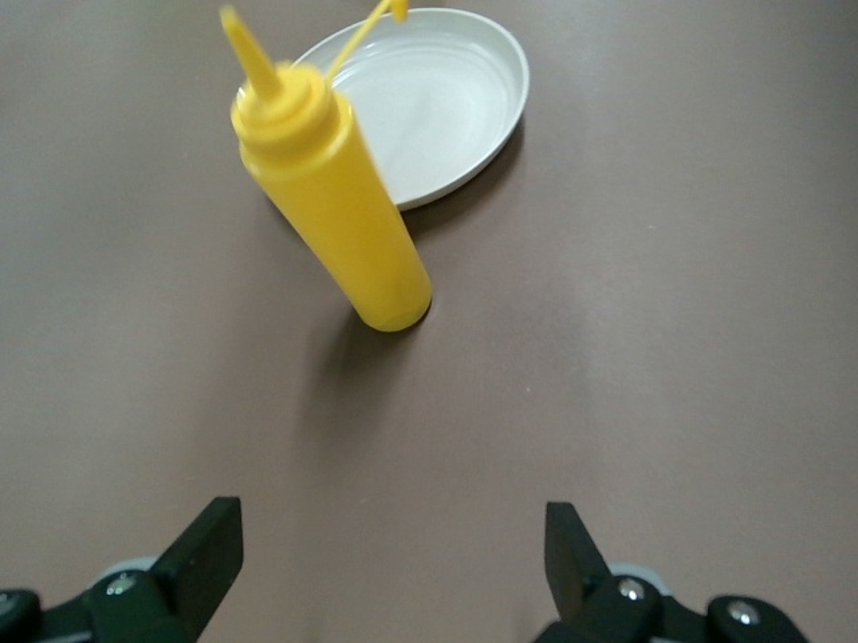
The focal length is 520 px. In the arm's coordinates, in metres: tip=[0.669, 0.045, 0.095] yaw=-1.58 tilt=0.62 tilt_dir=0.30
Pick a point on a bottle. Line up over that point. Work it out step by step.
Bottle: at (302, 146)
Going straight down, the gripper lands at: (451, 535)
Offset right in the image ≈ -0.023 m
Offset up in the image ≈ 0.118 m
Image right, in the arm's axes = (cos(yaw), sin(yaw)) = (cos(-1.58), sin(-1.58)) = (-0.009, -1.000)
Image up, in the arm's axes = (-sin(yaw), cos(yaw)) = (1.000, -0.009)
Move = offset right × image right + offset up × image up = -0.023 × (-0.009, -1.000) + 0.118 × (1.000, -0.009) = (0.118, 0.022) m
New position = tip + move = (0.669, 0.045) + (0.118, 0.022) = (0.787, 0.067) m
Length of the move = √(0.118² + 0.022²) = 0.120 m
Already lined up (within 0.02 m)? 0.120 ≥ 0.02, so no
